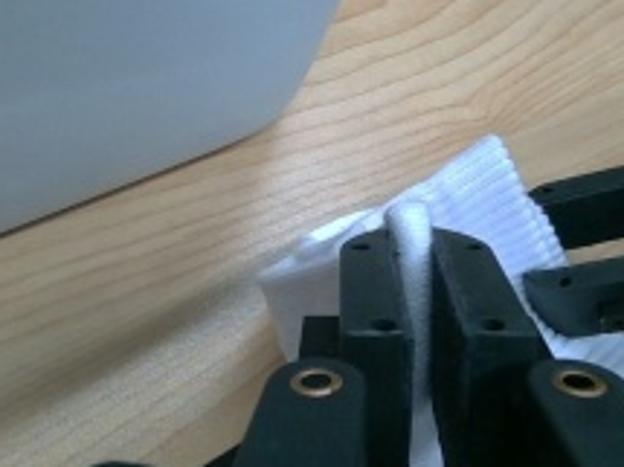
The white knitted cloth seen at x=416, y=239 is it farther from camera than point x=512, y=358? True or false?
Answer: true
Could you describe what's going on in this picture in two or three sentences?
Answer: A black gripper is pinching a piece of white ribbed fabric on a light wooden surface. Two more black finger-like parts reach in from the right, near the fabric. A smooth pale grey object with a rounded corner sits at the upper left.
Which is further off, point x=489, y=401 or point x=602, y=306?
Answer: point x=602, y=306
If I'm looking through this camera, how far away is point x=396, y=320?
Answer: 83 mm
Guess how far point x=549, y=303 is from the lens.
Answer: 221 mm
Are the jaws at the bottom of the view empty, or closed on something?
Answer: Closed on fabric
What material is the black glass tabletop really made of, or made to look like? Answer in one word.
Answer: Wood
